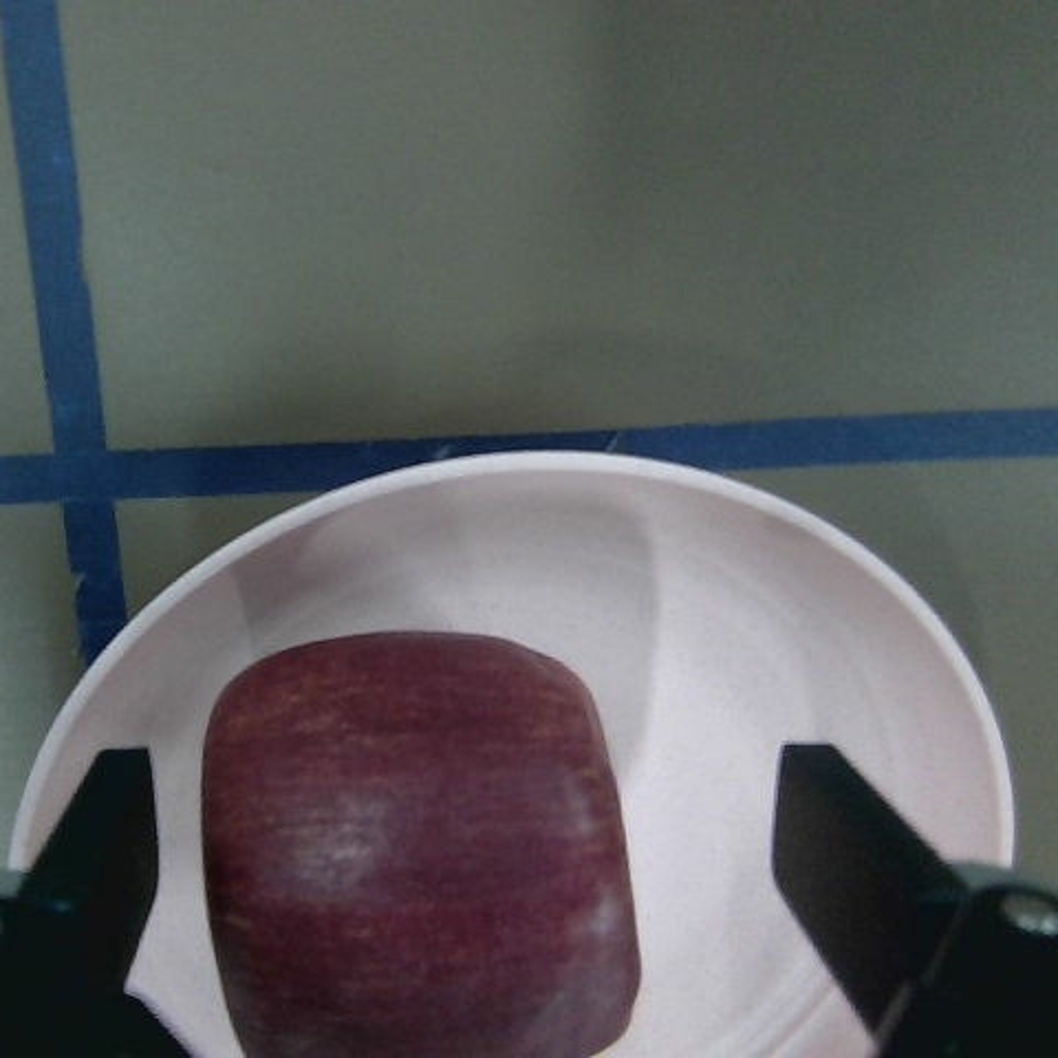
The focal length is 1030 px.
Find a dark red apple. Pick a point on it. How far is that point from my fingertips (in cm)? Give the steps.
Where the fingertips would meet: at (462, 775), depth: about 15.9 cm
Dark red apple: at (417, 869), depth: about 14.0 cm
Forward = object depth - fingertip depth = 14.0 - 15.9 = -1.9 cm
Right of the fingertips: about -0.7 cm
Down from the fingertips: about 0.8 cm
Total distance = sqrt(forward^2 + right^2 + down^2) = sqrt((-1.9)^2 + (-0.7)^2 + 0.8^2) = 2.2 cm
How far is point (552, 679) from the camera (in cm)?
16.4
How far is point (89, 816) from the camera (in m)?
0.123
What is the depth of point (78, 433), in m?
0.192
